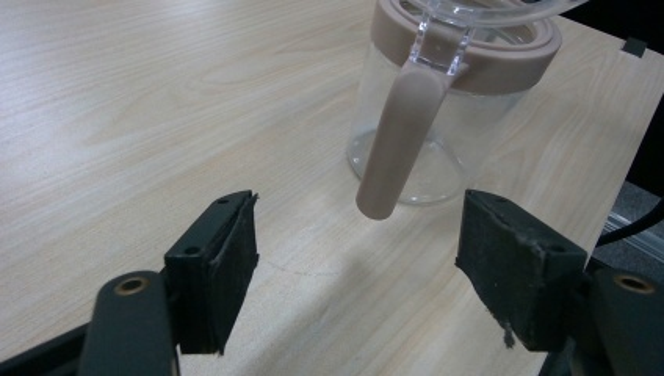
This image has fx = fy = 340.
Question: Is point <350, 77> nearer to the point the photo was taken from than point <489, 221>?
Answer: nope

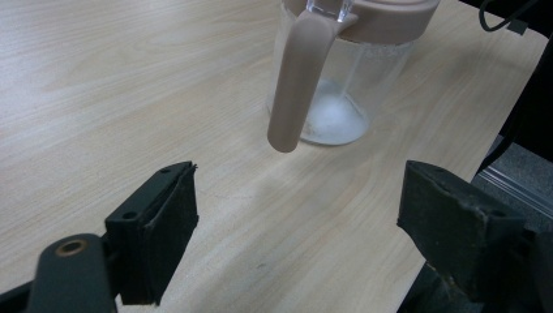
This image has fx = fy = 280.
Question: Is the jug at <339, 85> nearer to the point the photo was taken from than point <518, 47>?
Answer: yep

